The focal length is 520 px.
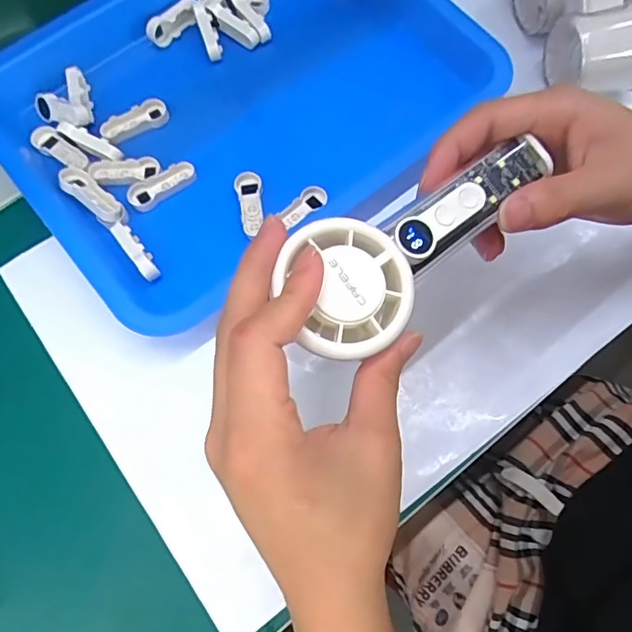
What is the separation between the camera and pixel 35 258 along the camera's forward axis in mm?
381

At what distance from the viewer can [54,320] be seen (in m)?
0.369

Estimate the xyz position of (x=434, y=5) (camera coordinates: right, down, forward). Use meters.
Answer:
(0.093, -0.235, 0.402)

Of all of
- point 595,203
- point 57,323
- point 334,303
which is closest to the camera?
point 334,303

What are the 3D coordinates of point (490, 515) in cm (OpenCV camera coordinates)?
(17.0, 19.3, 47.4)

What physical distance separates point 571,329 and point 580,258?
53 millimetres

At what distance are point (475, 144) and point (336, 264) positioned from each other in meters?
0.100

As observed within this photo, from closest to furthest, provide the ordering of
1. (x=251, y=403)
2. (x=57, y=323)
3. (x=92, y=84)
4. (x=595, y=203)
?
(x=251, y=403), (x=595, y=203), (x=57, y=323), (x=92, y=84)

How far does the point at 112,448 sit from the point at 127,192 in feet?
0.598

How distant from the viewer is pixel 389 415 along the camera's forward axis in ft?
0.661

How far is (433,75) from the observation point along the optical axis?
16.74 inches

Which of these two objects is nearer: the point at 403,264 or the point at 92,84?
the point at 403,264

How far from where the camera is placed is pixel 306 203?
0.381 m

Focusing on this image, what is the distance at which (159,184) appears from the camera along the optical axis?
0.394m

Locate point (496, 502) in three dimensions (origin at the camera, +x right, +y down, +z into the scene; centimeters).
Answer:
(18.1, 18.5, 48.8)

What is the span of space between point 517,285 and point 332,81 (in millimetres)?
247

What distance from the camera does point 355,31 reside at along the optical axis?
448 mm

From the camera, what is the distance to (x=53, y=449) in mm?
344

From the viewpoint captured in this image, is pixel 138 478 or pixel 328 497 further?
pixel 138 478

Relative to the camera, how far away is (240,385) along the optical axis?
6.85 inches

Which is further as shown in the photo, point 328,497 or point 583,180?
point 583,180

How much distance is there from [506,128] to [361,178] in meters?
0.258

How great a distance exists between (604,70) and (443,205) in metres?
0.247
